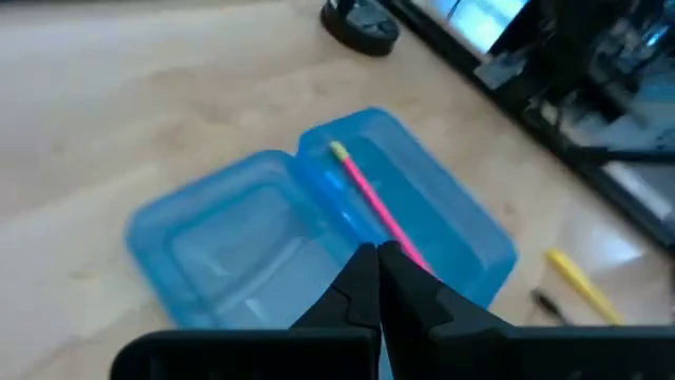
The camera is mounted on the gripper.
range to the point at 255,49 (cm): 41.1
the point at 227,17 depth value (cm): 42.3
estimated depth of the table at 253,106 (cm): 35.6
